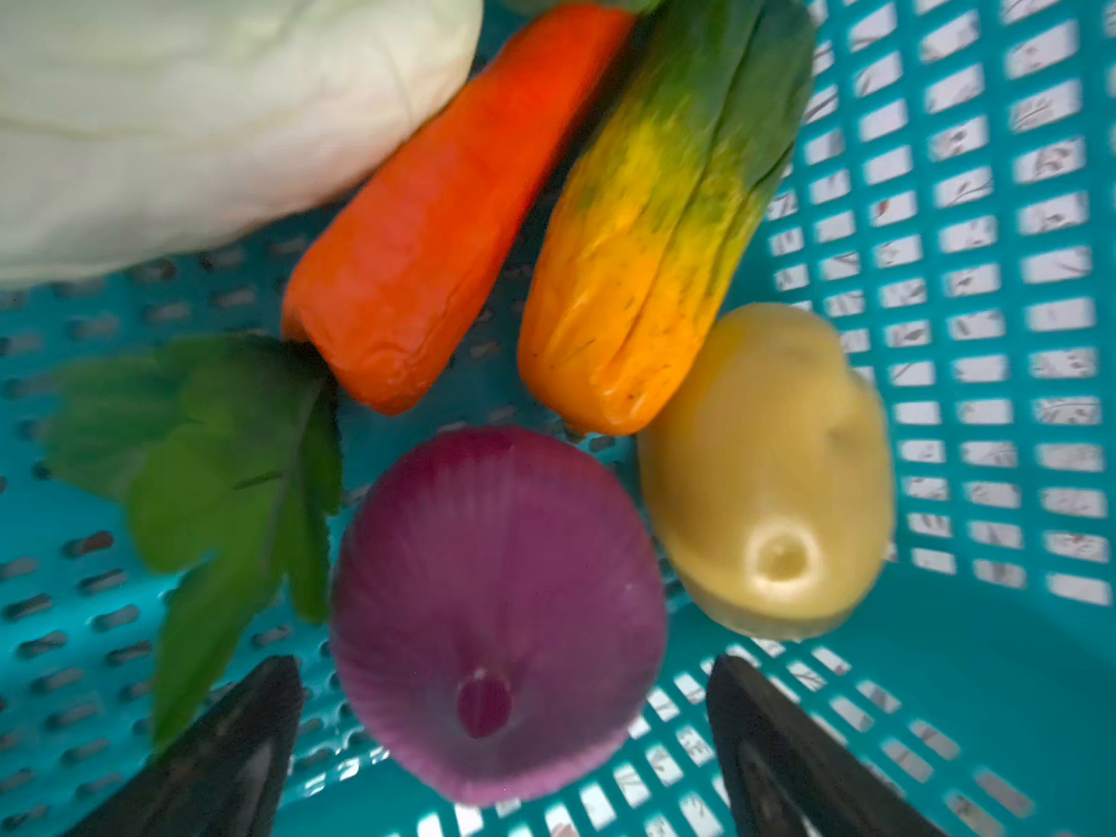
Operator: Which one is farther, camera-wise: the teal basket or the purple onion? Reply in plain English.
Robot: Of the teal basket and the purple onion, the more distant from the viewpoint is the teal basket.
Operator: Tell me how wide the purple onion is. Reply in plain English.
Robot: Width-wise, the purple onion comes in at 69 millimetres.
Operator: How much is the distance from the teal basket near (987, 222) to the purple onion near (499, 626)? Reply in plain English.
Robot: Straight-line distance, the teal basket near (987, 222) to the purple onion near (499, 626): 141 millimetres.
